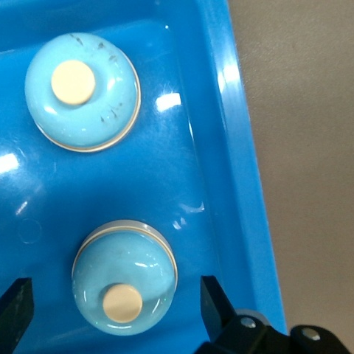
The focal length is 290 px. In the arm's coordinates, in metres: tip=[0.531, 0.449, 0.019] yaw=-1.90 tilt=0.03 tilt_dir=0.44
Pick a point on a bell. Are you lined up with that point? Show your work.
Bell: at (125, 278)
Where the gripper would land: (116, 282)
Error right in the picture ≈ 0.007 m
Error up in the picture ≈ 0.009 m
Picture right, in the arm's axes = (cos(yaw), sin(yaw)) = (cos(-1.90), sin(-1.90)) = (-0.323, -0.946)
Picture up, in the arm's axes = (-sin(yaw), cos(yaw)) = (0.946, -0.323)
Move = error right × picture right + error up × picture up = 0.007 × (-0.323, -0.946) + 0.009 × (0.946, -0.323) = (0.006, -0.010) m
Goal = tip + move = (0.531, 0.449) + (0.006, -0.010) = (0.537, 0.439) m
Length of the move = √(0.006² + (-0.010)²) = 0.012 m
Lined up (within 0.02 m)? 0.012 < 0.02, so yes
